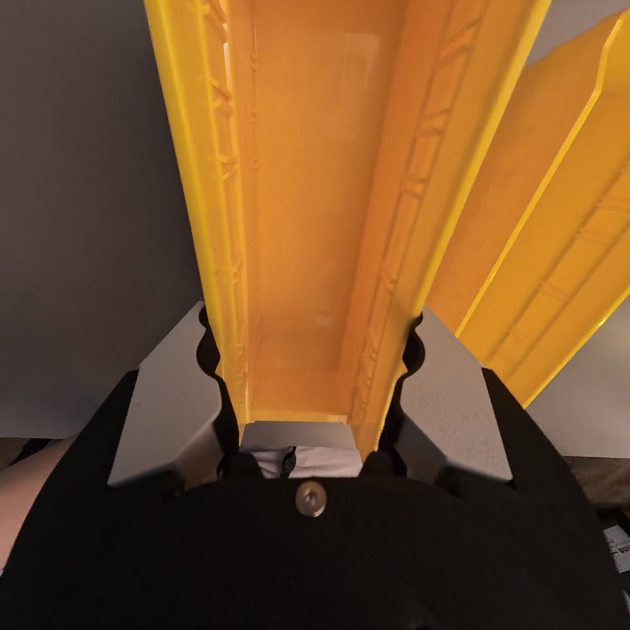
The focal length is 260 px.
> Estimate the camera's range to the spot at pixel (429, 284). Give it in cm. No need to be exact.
I'd estimate 11 cm.
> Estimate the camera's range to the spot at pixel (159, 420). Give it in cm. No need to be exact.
I'd estimate 7 cm.
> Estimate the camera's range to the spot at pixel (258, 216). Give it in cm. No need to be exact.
I'd estimate 18 cm.
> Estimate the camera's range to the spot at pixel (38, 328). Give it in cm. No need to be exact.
I'd estimate 28 cm.
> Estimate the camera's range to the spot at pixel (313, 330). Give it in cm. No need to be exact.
I'd estimate 24 cm.
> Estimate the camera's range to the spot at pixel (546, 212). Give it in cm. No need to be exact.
I'd estimate 23 cm.
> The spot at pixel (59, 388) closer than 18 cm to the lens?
no
